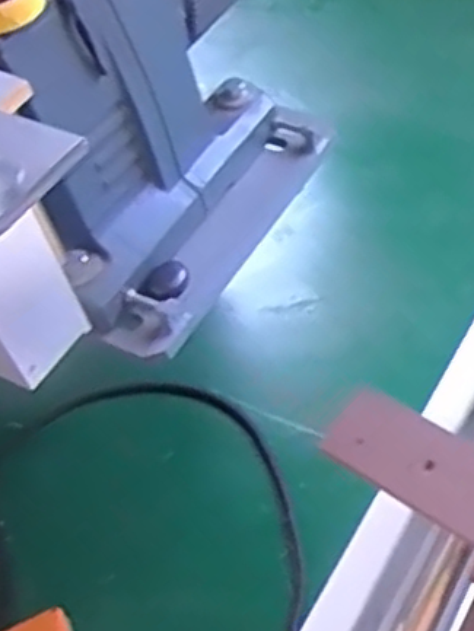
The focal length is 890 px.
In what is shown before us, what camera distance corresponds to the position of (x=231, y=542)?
1647 mm

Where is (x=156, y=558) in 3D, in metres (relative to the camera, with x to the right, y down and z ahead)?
(-0.143, 0.446, 1.679)

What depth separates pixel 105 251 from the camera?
115.0 centimetres

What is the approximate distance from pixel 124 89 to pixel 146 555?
932 millimetres

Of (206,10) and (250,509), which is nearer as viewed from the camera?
(206,10)

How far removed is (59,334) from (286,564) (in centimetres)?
71.4

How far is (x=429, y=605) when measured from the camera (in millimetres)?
841

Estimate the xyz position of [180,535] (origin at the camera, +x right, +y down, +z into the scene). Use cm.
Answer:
(-10.1, 40.7, 168.8)

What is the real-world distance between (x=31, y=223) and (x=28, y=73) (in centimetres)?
18.5

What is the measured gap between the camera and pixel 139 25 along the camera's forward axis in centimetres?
109.9

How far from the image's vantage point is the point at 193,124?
121.5 cm

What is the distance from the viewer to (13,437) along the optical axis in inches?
69.99

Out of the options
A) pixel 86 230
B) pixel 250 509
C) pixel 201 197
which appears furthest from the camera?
pixel 250 509

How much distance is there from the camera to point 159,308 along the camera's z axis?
3.831 feet

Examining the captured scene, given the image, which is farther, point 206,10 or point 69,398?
point 69,398

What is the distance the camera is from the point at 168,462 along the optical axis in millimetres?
1755

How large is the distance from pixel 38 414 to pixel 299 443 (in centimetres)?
50.4

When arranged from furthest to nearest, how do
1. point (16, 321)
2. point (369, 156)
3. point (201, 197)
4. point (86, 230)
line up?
1. point (369, 156)
2. point (201, 197)
3. point (86, 230)
4. point (16, 321)

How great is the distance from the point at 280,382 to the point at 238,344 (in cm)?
14.9

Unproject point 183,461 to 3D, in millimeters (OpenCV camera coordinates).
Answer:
(-100, 279, 1748)

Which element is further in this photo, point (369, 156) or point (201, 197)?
point (369, 156)

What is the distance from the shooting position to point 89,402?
70.92 inches

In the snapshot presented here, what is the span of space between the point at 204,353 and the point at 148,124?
0.793 meters
